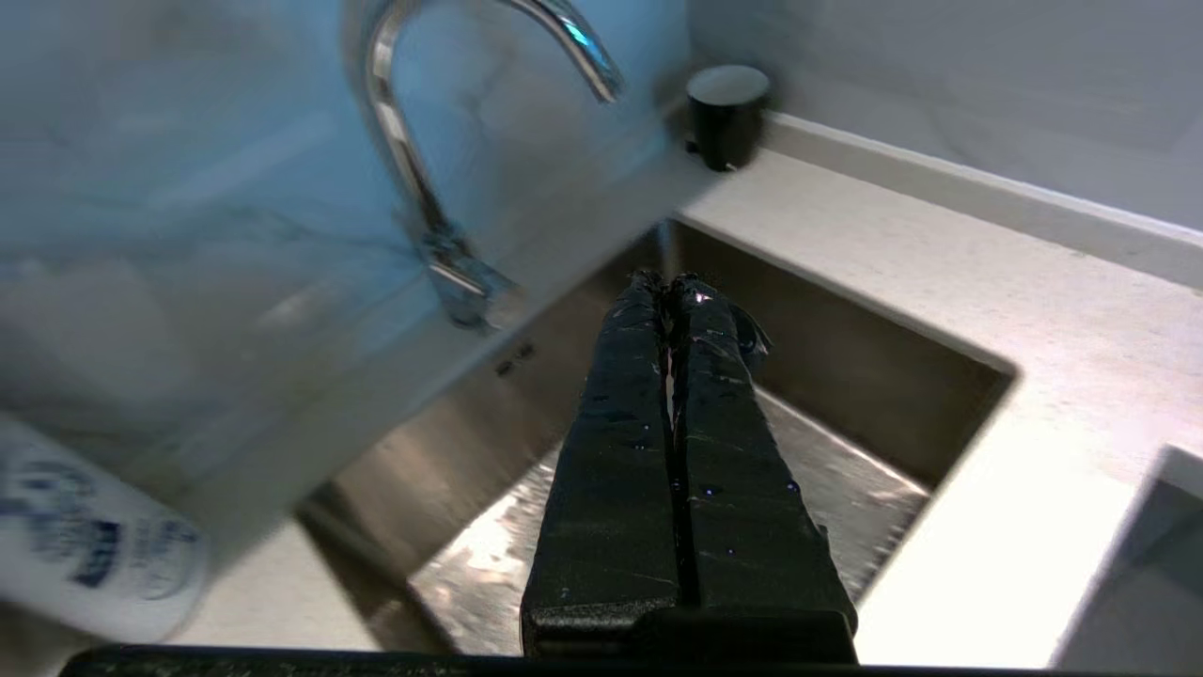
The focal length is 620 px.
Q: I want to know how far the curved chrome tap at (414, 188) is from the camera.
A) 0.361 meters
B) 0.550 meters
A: B
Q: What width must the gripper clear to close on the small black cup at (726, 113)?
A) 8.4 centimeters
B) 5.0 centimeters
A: A
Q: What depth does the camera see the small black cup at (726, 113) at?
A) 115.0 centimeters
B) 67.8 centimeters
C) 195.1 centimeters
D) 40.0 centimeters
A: B
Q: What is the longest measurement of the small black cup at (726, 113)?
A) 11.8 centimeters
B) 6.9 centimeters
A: A
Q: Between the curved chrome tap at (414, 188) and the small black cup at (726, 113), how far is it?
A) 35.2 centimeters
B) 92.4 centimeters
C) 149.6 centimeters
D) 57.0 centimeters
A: A
